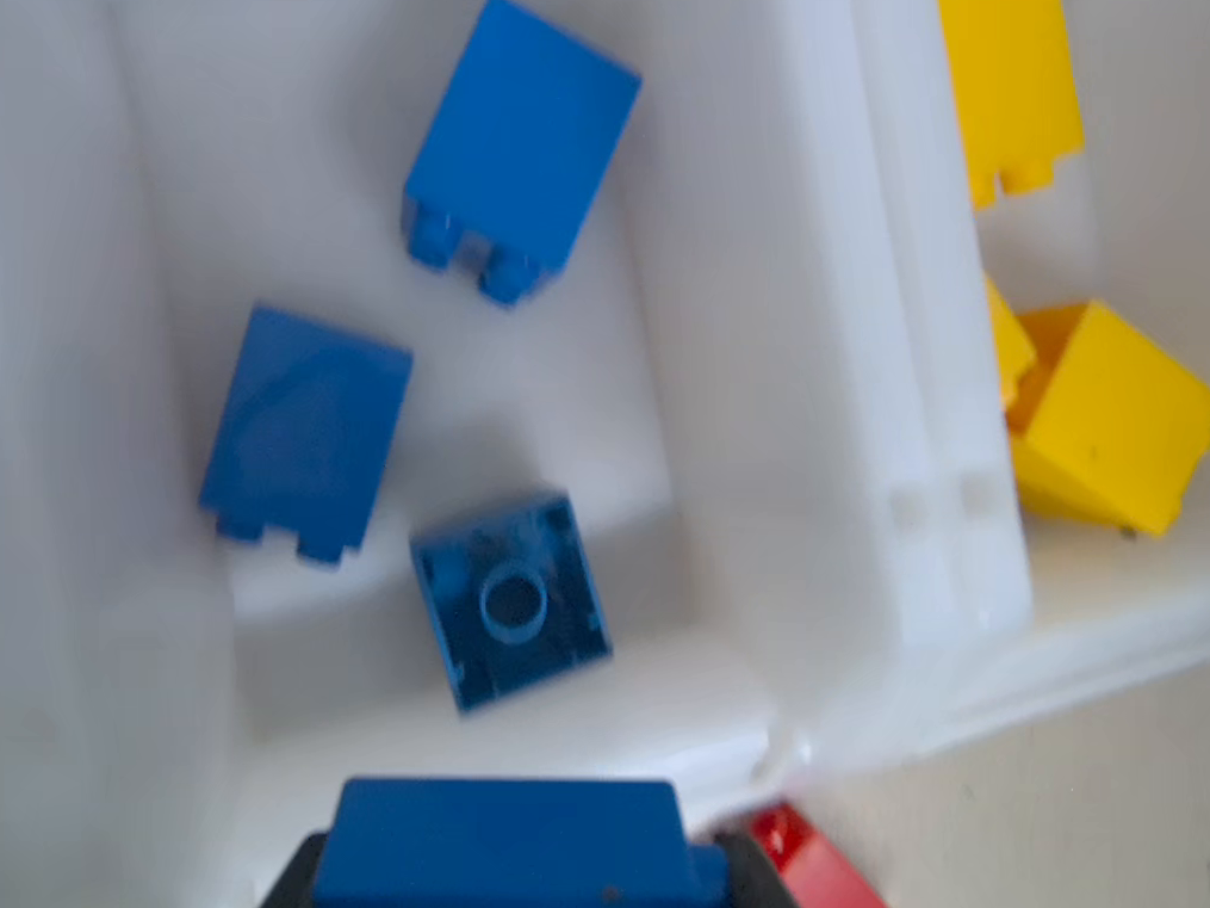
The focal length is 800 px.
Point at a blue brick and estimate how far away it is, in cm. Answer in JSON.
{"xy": [501, 566], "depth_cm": 15.5}
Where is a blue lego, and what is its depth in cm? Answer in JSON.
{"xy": [533, 113], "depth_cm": 14.5}
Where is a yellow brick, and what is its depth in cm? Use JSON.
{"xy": [1114, 417], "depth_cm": 16.4}
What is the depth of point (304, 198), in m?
0.168
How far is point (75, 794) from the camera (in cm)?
9.1
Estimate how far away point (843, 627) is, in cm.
11.8
